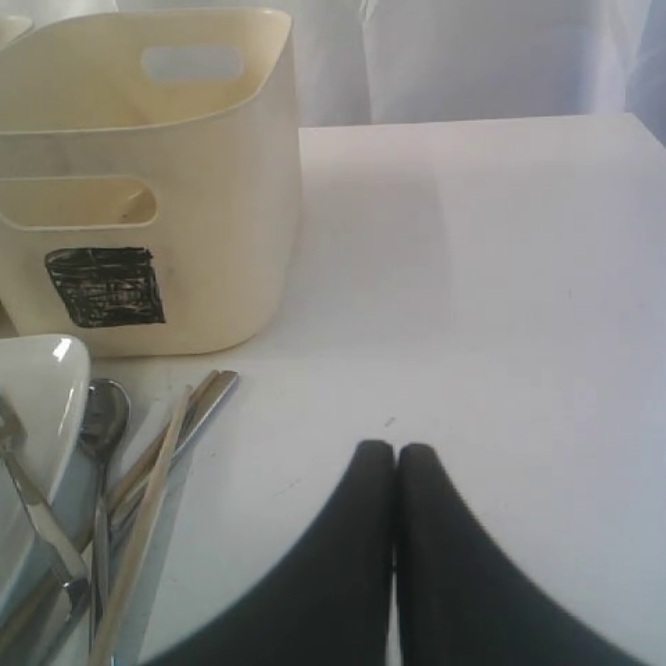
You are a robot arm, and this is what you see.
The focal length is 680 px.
1. what's the forward distance to the spoon from the fingertips along the approach axis
Answer in millimetres. Roughly is fine. Tell me briefly.
Still 210 mm.
2. The gripper should point straight at the wooden chopstick near (149, 512). How far must it move in each in-plane direction? Answer in millimetres. Roughly is fine. Reply in plain English.
103 mm to the left and 115 mm down, then it's aligned.
3. from the fingertips, is the large square white plate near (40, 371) under 100 mm away
Yes or no?
No.
4. The spoon is on the left or the right of the end effector? Tell me briefly.
Left, judging by the image.
5. Along the gripper's pointing direction, would the wooden chopstick near (149, 512) lie beyond a 89 mm advance? Yes or no?
Yes.
